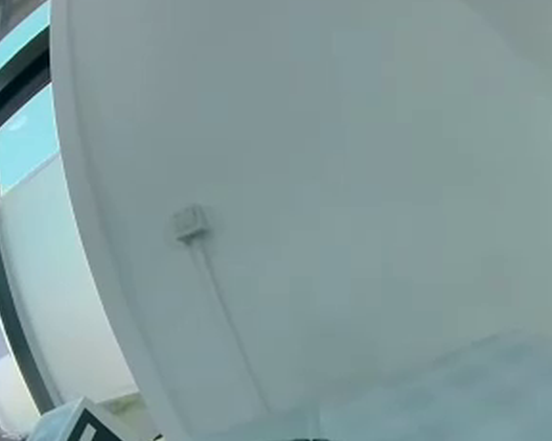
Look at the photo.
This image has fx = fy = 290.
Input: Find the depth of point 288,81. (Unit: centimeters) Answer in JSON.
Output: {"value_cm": 85.8}
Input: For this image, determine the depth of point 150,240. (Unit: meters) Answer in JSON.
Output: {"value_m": 0.855}
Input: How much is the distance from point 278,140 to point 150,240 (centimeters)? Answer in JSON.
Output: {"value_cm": 46.9}
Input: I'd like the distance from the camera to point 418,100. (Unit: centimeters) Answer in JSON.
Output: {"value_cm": 80.0}
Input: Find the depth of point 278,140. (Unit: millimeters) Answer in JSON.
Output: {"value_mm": 838}
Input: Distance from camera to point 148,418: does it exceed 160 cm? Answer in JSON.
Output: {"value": false}
